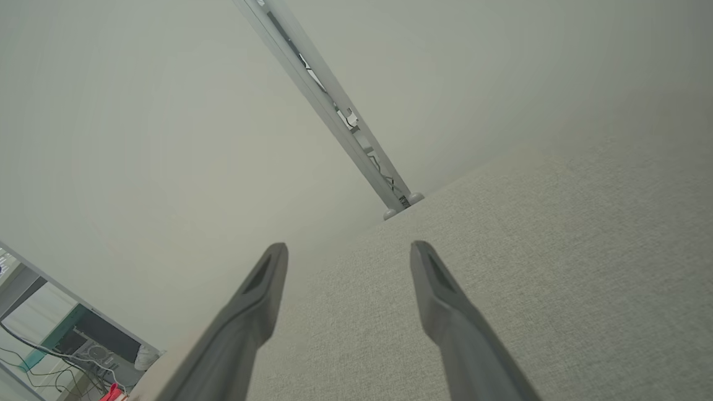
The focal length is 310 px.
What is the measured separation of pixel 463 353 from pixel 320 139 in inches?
26.80

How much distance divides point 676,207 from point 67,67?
3.284 ft

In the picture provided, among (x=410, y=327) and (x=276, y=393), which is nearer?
(x=410, y=327)

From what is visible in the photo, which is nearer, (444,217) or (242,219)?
(444,217)

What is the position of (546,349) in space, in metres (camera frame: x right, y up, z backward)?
(0.129, -0.101, -0.201)

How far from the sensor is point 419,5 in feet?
1.991

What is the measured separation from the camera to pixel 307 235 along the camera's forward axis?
32.41 inches

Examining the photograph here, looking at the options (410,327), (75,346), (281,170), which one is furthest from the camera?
(75,346)

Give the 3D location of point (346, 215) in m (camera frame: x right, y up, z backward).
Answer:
(-0.028, -0.039, -0.800)

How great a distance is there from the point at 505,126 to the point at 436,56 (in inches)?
8.81

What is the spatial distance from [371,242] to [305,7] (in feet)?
1.558

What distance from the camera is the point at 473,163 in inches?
29.43

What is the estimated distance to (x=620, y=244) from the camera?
23.2 cm

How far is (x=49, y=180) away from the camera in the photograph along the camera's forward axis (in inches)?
28.90

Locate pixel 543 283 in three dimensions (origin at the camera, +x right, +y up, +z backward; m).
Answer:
(0.148, -0.066, -0.241)

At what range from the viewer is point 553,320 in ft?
0.702

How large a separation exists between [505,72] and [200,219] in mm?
801

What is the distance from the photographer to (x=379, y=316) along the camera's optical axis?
313mm

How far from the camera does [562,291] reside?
22.7 centimetres

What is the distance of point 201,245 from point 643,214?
0.895m

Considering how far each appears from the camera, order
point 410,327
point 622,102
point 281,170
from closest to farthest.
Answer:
1. point 410,327
2. point 622,102
3. point 281,170

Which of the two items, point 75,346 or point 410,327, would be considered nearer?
point 410,327

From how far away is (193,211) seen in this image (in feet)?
2.578
